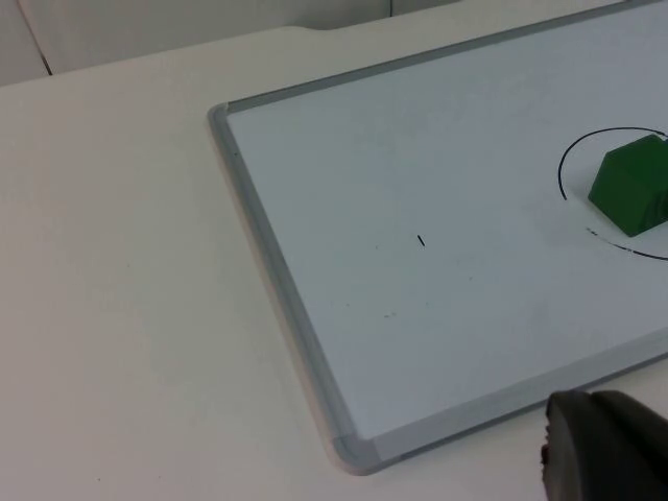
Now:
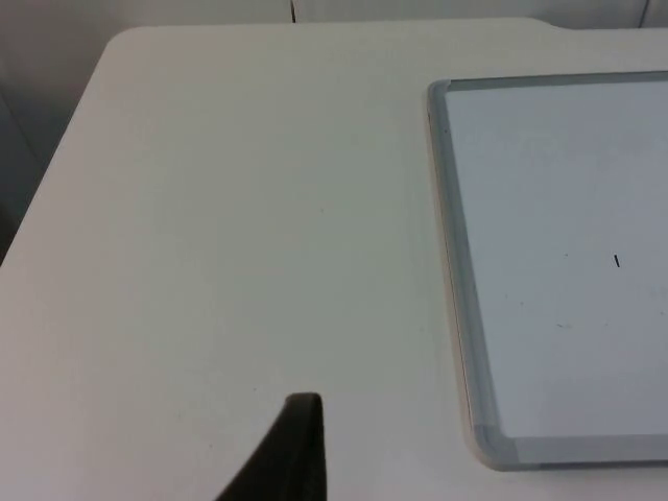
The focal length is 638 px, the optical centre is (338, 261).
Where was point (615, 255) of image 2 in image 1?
[418, 235]
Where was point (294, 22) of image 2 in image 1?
[50, 74]
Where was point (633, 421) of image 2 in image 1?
[470, 385]
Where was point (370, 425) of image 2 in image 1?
[230, 475]
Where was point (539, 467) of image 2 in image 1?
[400, 458]
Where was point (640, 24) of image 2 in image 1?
[390, 14]
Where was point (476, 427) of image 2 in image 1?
[334, 440]
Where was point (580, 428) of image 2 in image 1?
[428, 408]
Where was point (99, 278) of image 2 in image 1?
out of view
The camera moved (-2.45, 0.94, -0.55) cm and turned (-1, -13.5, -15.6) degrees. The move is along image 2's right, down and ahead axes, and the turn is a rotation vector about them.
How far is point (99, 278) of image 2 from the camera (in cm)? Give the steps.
Same point in image 1: out of view, so can't triangulate
Estimated depth: about 49.4 cm
